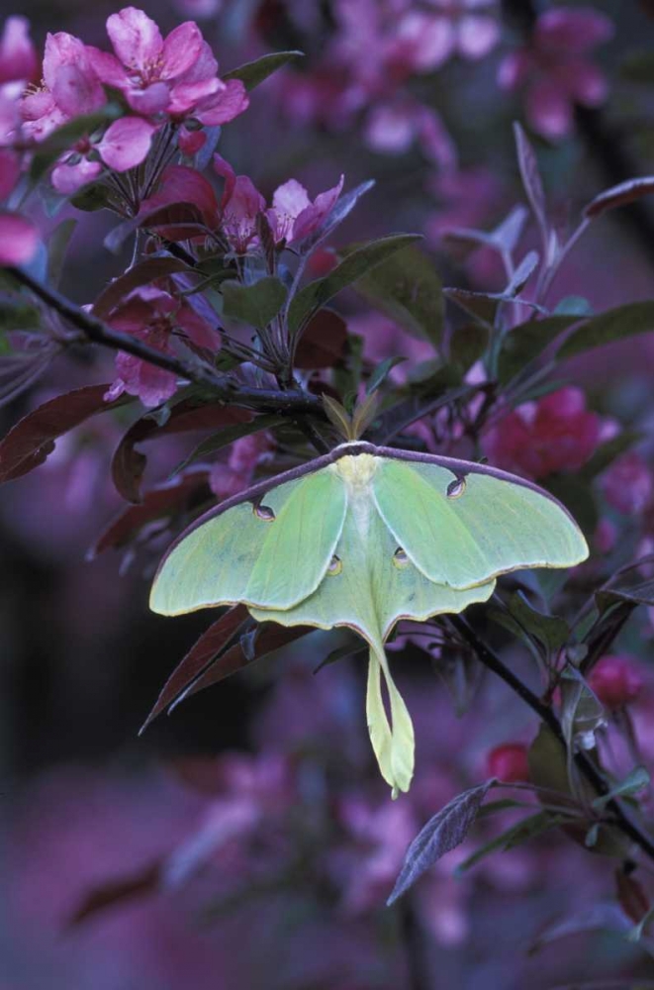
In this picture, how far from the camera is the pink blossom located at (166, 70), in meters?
0.391m.
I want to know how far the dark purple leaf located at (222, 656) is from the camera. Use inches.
15.7in.
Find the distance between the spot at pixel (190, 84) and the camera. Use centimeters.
38.7cm.
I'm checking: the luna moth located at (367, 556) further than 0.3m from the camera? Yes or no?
Yes.
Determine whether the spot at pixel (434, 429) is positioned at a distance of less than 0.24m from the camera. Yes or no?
No.
